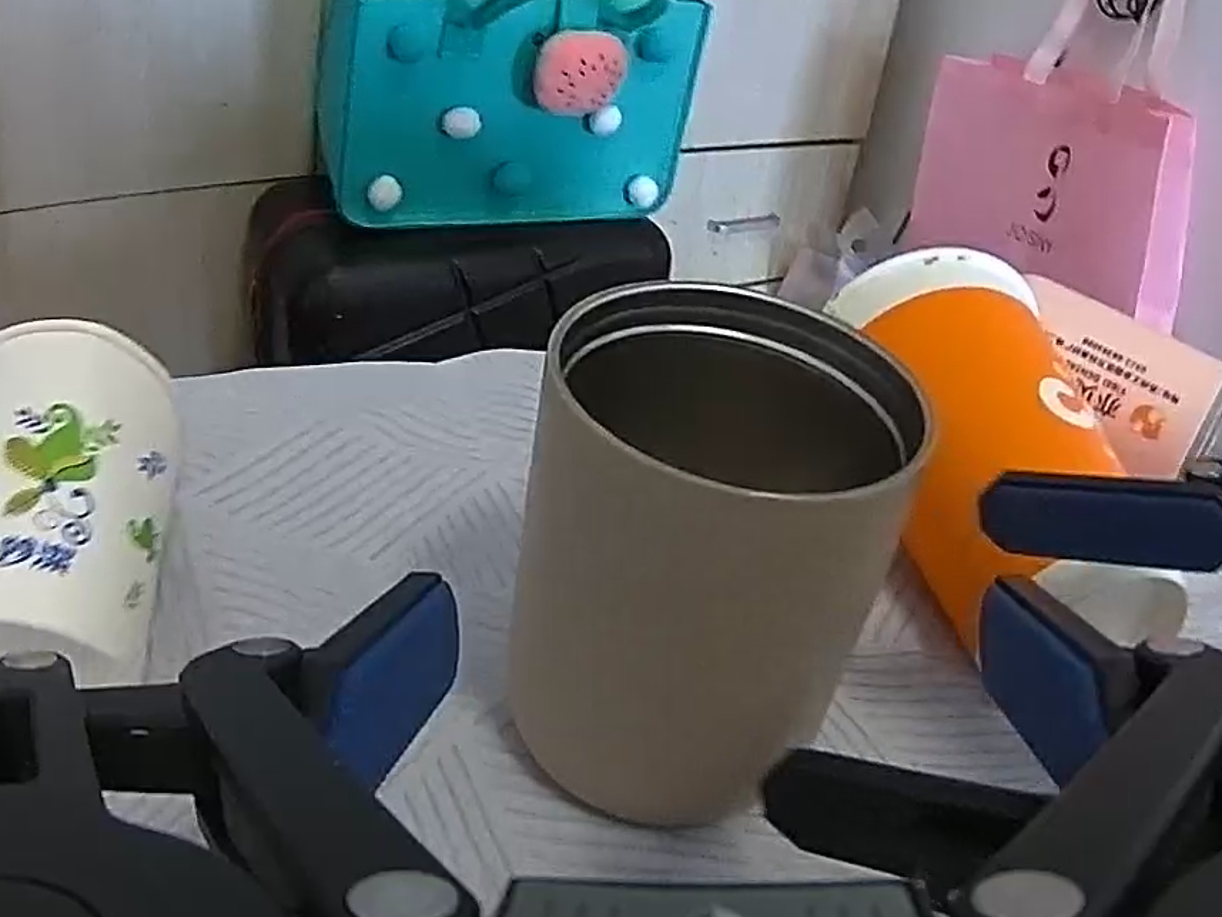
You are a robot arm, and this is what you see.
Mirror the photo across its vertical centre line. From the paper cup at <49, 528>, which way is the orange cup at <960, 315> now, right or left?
left

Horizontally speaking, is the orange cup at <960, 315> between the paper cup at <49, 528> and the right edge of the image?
yes

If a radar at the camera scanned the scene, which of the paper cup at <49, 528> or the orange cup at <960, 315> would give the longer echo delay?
the orange cup

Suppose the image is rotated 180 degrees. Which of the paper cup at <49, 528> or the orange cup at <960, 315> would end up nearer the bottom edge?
the orange cup

